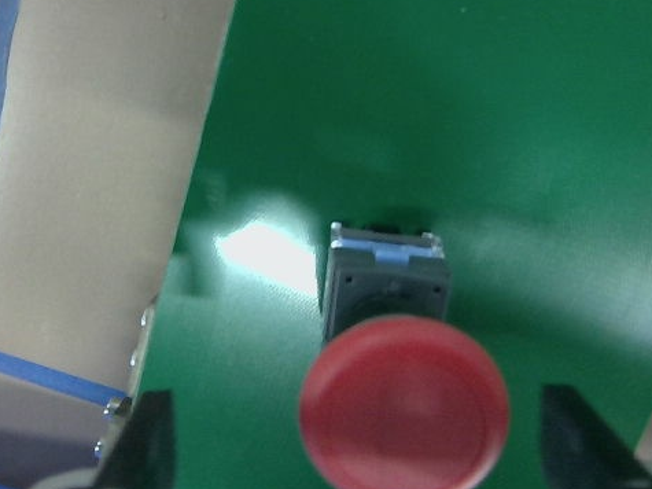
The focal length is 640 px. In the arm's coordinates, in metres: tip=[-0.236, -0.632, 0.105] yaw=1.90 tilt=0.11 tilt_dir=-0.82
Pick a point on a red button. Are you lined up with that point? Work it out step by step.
Red button: pixel (404, 404)
Where the gripper would land: (352, 408)
Error right in the picture ≈ 0.013 m
Error up in the picture ≈ 0.006 m
Picture right, in the arm's axes = (cos(yaw), sin(yaw)) = (cos(1.90), sin(1.90)) = (-0.323, 0.946)
Picture up, in the arm's axes = (-sin(yaw), cos(yaw)) = (-0.946, -0.323)
Move = error right · picture right + error up · picture up = 0.013 · (-0.323, 0.946) + 0.006 · (-0.946, -0.323) = (-0.010, 0.010) m
Goal = tip + move = (-0.236, -0.632) + (-0.010, 0.010) = (-0.246, -0.622) m
Length of the move = √((-0.010)² + 0.010²) = 0.014 m
Lined up (within 0.02 m)? 0.014 < 0.02, so yes
